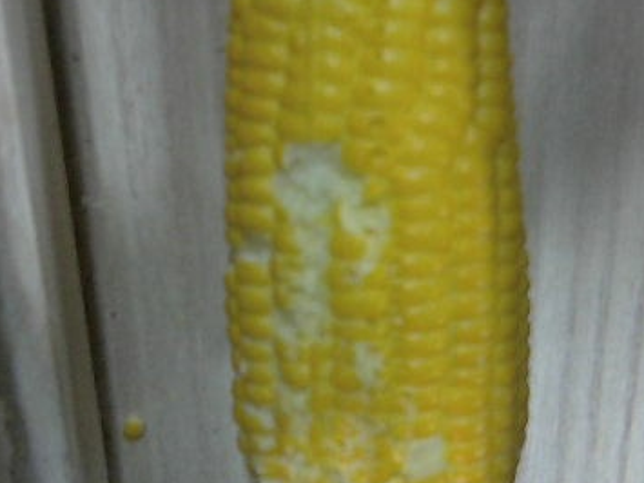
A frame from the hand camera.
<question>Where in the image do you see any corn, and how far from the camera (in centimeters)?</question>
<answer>[376, 207], 11.0 cm</answer>
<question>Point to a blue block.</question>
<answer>not visible</answer>
